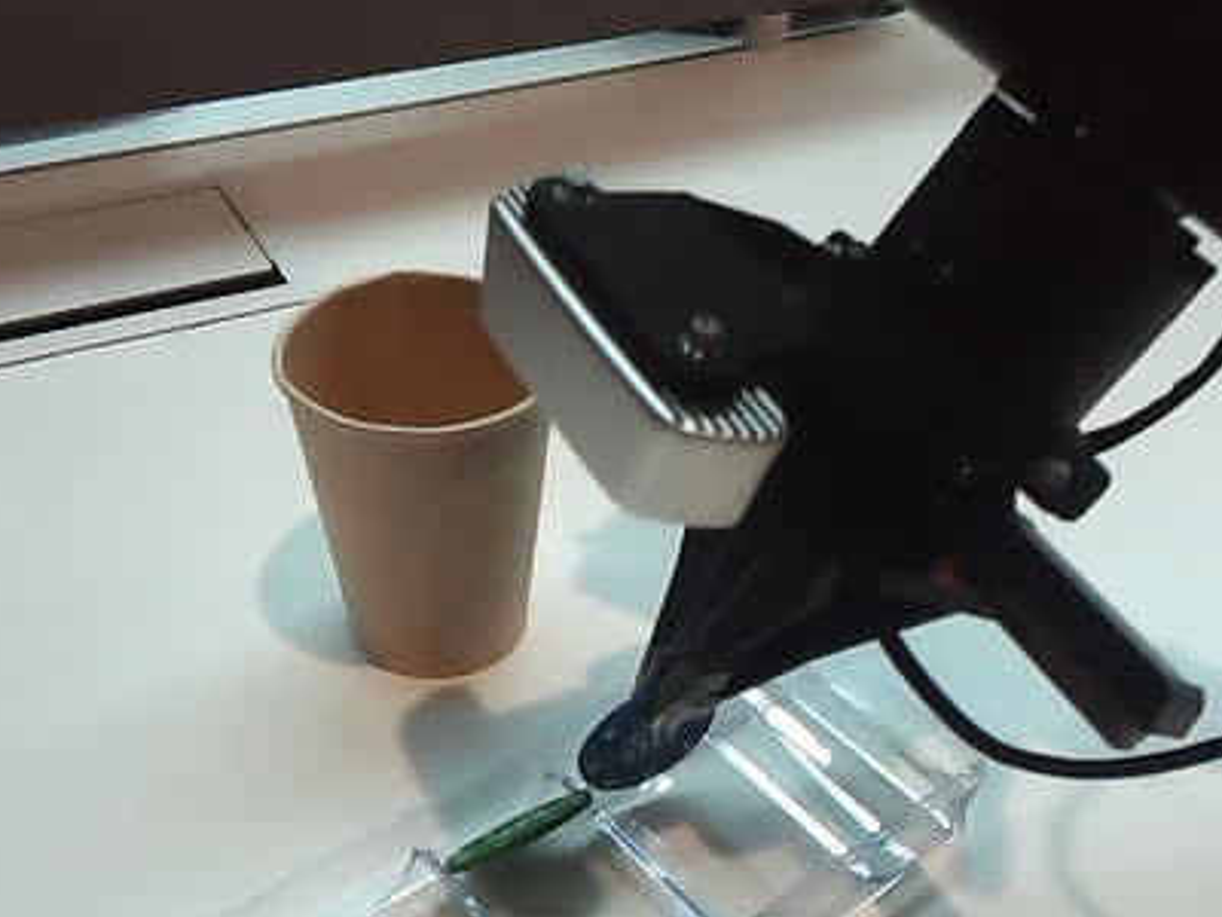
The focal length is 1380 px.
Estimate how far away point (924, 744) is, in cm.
37.7
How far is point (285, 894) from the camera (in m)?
0.332
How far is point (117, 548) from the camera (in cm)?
42.7
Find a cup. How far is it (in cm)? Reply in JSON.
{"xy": [426, 524], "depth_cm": 34.6}
